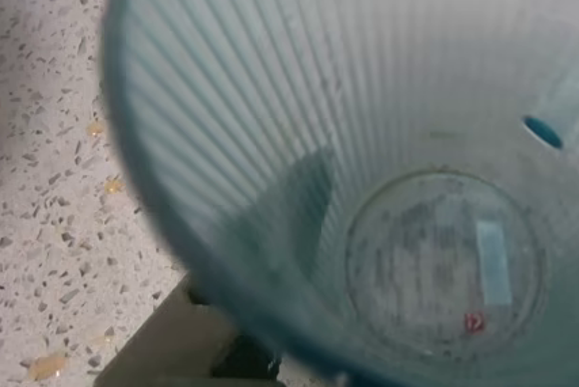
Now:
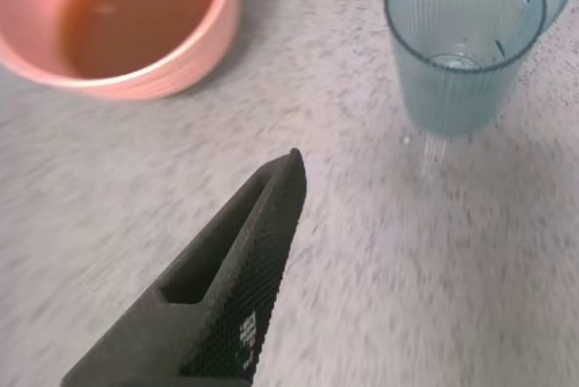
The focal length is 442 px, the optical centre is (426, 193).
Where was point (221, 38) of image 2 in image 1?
out of view
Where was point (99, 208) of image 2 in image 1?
out of view
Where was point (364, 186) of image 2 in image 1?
out of view
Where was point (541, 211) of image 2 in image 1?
out of view
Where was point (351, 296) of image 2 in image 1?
out of view
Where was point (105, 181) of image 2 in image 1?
out of view
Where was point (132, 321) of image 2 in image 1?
on the gripper
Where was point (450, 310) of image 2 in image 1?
out of view
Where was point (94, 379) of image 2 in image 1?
on the gripper
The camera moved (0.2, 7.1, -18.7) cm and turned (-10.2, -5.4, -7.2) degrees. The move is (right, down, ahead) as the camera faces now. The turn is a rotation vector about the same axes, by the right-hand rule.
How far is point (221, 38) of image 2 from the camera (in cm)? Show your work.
In image 1: out of view, so can't triangulate
Depth by eye ≈ 28.3 cm
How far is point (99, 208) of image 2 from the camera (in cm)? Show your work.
In image 1: out of view, so can't triangulate
Depth by eye ≈ 30.2 cm
